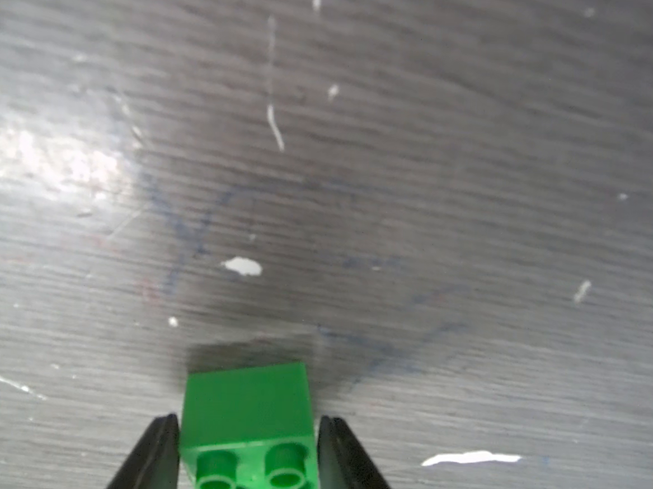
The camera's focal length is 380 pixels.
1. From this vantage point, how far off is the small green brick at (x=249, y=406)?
92 mm
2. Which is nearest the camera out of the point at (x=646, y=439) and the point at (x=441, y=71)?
The point at (x=441, y=71)
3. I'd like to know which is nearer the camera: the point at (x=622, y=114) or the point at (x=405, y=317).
The point at (x=622, y=114)
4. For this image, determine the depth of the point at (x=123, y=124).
58 mm
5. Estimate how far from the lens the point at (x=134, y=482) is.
68 mm
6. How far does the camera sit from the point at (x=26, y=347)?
82 mm
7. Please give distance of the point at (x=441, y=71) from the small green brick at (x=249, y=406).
78 mm
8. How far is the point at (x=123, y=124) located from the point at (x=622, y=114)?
88 mm
